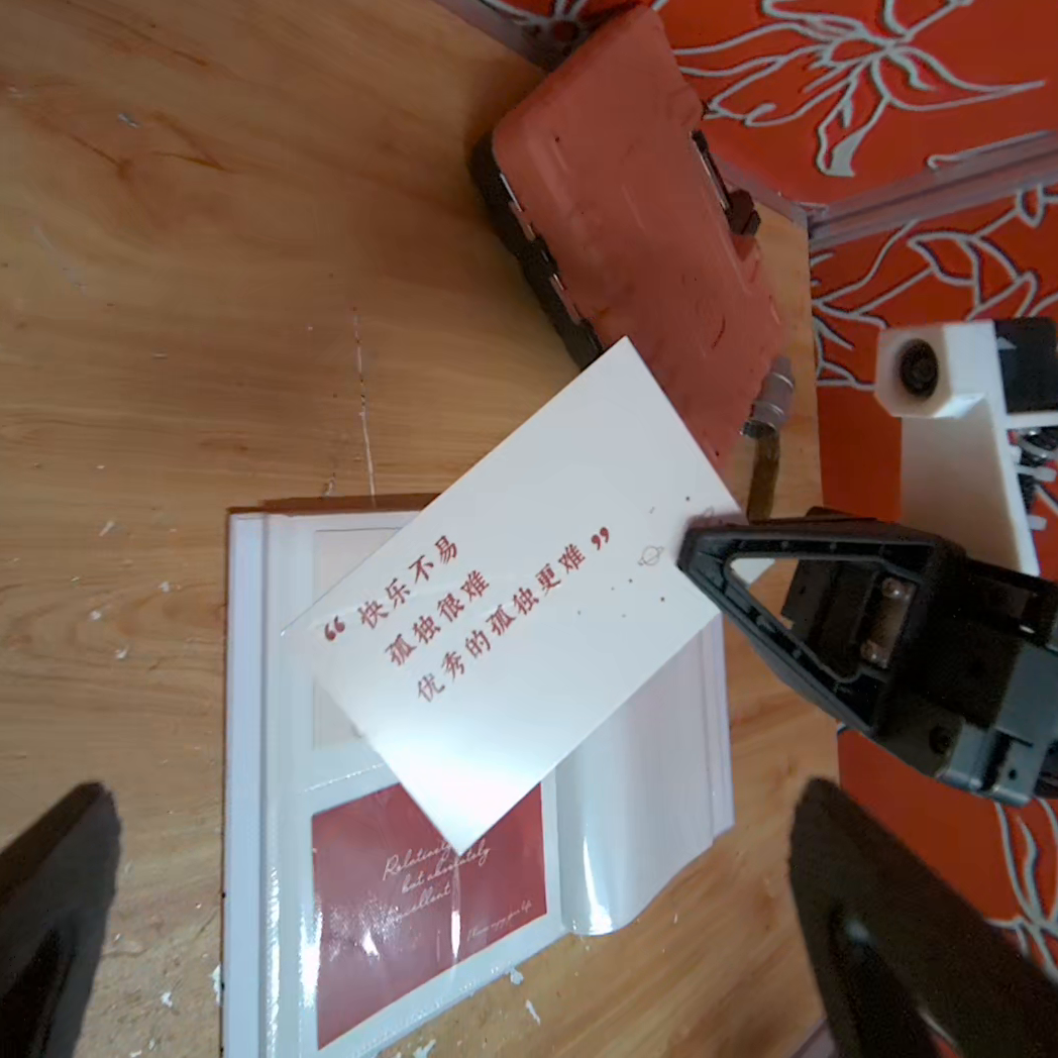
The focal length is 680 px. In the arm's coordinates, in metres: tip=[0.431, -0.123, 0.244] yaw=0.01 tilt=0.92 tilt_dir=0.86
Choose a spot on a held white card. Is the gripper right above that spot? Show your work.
Held white card: pixel (521, 582)
Where the gripper would land: (77, 654)
Offset right in the picture ≈ 0.103 m
Offset up in the picture ≈ 0.027 m
Picture right, in the arm's axes = (cos(yaw), sin(yaw)) = (cos(0.01), sin(0.01)) = (1.000, 0.010)
Picture up, in the arm's axes = (-sin(yaw), cos(yaw)) = (-0.010, 1.000)
Move = offset right × picture right + offset up × picture up = 0.103 × (1.000, 0.010) + 0.027 × (-0.010, 1.000) = (0.103, 0.028) m
Target = tip + move = (0.431, -0.123) + (0.103, 0.028) = (0.534, -0.095) m
Length of the move = √(0.103² + 0.028²) = 0.107 m
Lined up (within 0.02 m)? 0.107 ≥ 0.02, so no
